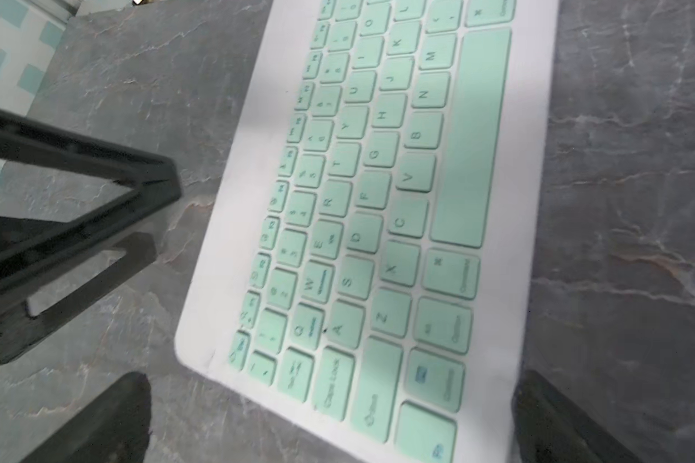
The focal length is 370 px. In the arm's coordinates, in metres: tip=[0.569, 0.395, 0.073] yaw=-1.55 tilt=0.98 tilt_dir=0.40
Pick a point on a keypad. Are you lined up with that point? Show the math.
Keypad: pixel (384, 189)
Where the gripper would land if lowered vertically: (396, 394)
Error right in the picture ≈ 0.001 m
Error up in the picture ≈ 0.073 m
Picture right, in the arm's axes = (cos(yaw), sin(yaw)) = (cos(-1.55), sin(-1.55)) = (0.021, -1.000)
Picture up, in the arm's axes = (-sin(yaw), cos(yaw)) = (1.000, 0.021)
Move = error right * picture right + error up * picture up = 0.001 * (0.021, -1.000) + 0.073 * (1.000, 0.021) = (0.073, 0.001) m
Goal = tip + move = (0.569, 0.395) + (0.073, 0.001) = (0.642, 0.396) m
Length of the move = sqrt(0.073^2 + 0.001^2) = 0.073 m
Lined up (within 0.02 m)? 0.073 >= 0.02, so no
